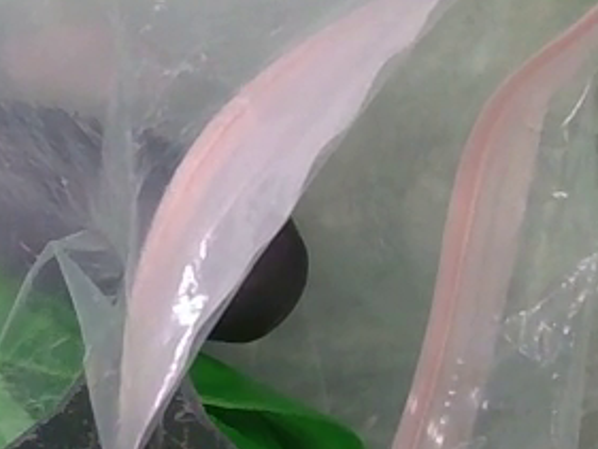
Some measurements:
Query: In this image, is the point at (333,394) over 10 centimeters away from the camera? Yes or no?
Result: Yes
Query: Depth reading at the point at (386,424)? (in centimeters) A rough figure will do. Tell me briefly.
Result: 33 centimeters or so.
Query: distance from camera to the point at (437,435)? (in centimeters) A rough figure will do. Tell me briefly.
Result: Its depth is about 33 centimeters.
Query: Quick one: depth of the point at (439,241)? (in centimeters) A rough figure will do. Tell me briefly.
Result: The depth is 33 centimeters.
Query: Range to the point at (296,330)? (in centimeters) A rough figure will do. Tell me briefly.
Result: The point at (296,330) sits about 33 centimeters away.
Query: Measure the straight-line distance from the point at (437,435) to the point at (482,135). (in centimeters) A rough figure will do. Tell me briefly.
Result: Around 11 centimeters, point to point.
Query: Tell me the distance from the viewpoint to the point at (360,418). (in centimeters) A rough figure will do. Tell me briefly.
Result: About 33 centimeters.
